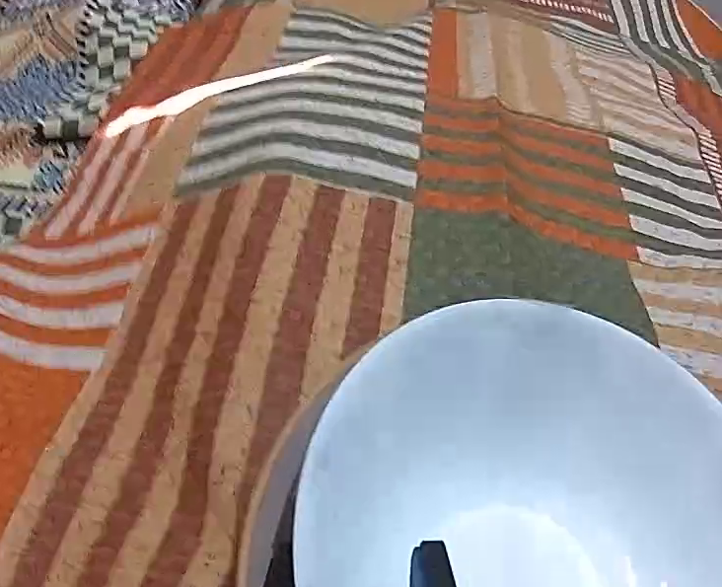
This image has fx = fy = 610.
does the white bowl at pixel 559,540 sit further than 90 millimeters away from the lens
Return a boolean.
True
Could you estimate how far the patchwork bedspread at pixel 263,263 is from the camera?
230 millimeters
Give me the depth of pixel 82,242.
287 millimeters
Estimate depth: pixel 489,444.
151 millimeters
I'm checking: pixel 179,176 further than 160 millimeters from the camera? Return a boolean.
True
